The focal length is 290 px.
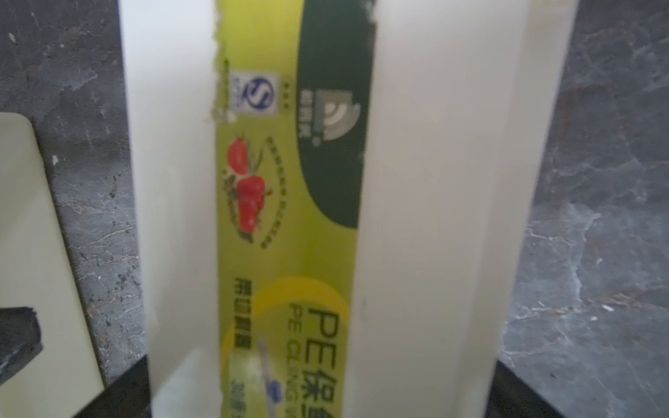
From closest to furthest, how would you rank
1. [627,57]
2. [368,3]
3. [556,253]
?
[368,3] → [627,57] → [556,253]

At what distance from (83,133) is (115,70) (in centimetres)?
4.3

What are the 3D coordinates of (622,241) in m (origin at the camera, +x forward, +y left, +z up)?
(0.133, -0.126, -0.013)

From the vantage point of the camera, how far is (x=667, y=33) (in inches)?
4.37

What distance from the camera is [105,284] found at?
19.4cm

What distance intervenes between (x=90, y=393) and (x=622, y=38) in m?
0.343

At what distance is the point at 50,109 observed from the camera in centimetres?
17.0

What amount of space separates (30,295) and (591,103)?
0.975 ft

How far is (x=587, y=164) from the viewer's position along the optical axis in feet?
0.417

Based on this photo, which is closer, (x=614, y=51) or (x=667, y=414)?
(x=614, y=51)

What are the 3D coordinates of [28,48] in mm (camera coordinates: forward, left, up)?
(163, 179, 88)

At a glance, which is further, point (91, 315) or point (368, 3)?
point (91, 315)

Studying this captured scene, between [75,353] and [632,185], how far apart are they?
1.039ft

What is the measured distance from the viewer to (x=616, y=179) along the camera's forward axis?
12.7 centimetres

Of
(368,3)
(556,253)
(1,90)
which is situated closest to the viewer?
(368,3)

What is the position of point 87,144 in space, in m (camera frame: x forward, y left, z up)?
(0.171, 0.147, 0.036)

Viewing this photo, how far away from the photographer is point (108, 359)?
0.210m

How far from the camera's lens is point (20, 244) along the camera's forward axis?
165mm

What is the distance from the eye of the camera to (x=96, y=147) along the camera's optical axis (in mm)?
170

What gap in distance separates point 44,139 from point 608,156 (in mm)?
298

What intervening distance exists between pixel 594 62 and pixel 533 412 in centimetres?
12.4

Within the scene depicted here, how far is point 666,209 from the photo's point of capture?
0.126 metres

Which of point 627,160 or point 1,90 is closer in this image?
point 627,160
